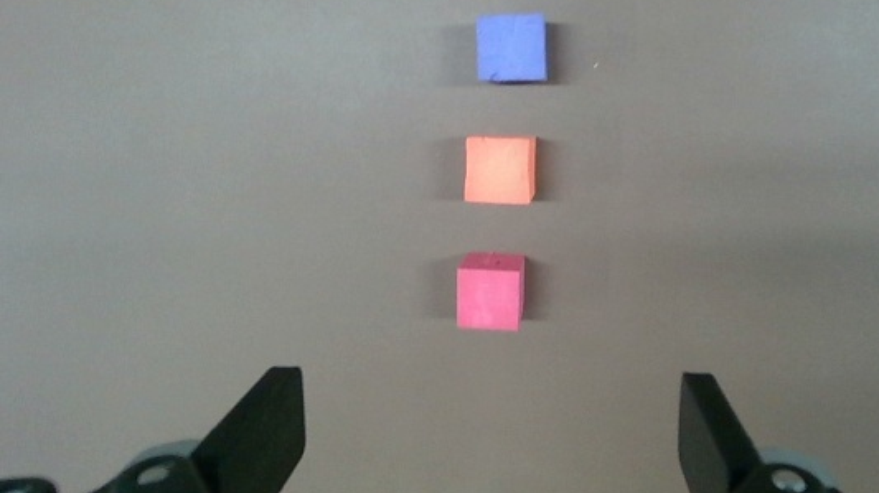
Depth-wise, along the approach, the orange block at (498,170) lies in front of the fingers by 44 centimeters.
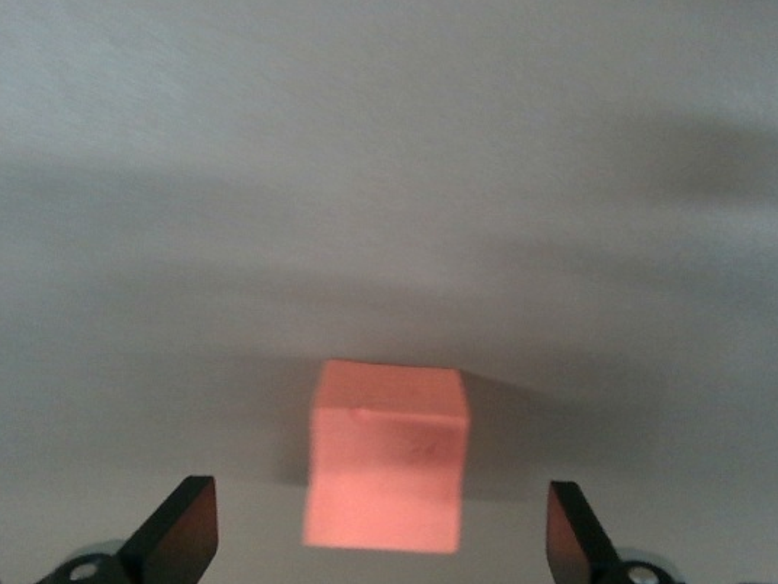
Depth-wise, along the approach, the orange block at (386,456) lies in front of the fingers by 6 centimeters.
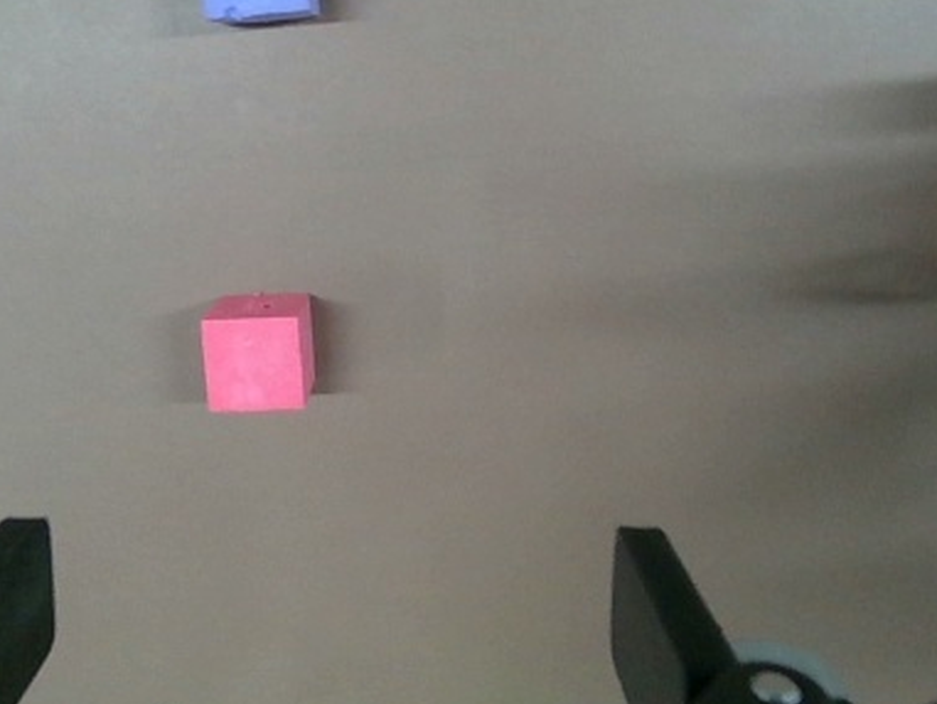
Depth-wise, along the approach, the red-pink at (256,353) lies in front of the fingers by 42 centimeters.
